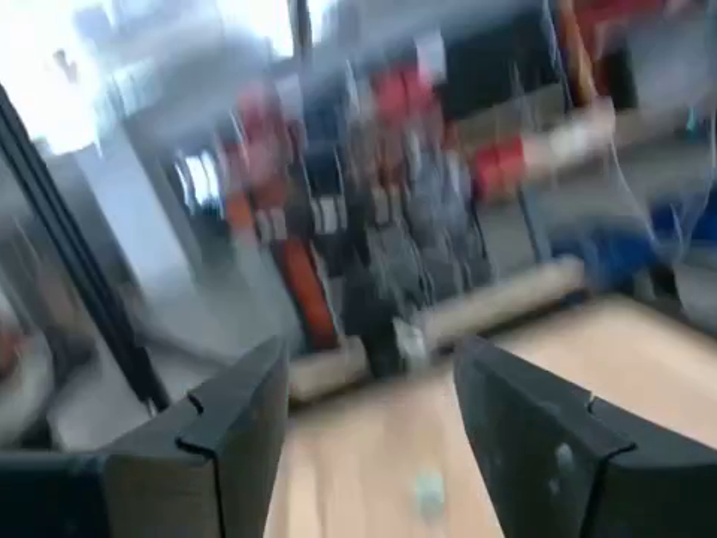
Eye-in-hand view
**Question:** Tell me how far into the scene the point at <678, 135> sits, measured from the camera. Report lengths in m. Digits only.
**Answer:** 2.829

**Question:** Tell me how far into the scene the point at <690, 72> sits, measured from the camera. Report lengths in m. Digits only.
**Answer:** 2.341

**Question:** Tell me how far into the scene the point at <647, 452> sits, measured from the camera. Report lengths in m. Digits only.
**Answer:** 0.060

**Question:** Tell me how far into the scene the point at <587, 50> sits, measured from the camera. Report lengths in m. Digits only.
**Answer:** 2.339

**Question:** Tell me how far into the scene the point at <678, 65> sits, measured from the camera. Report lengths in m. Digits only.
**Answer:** 2.332

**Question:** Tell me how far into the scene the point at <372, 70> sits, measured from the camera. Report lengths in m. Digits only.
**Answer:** 2.369

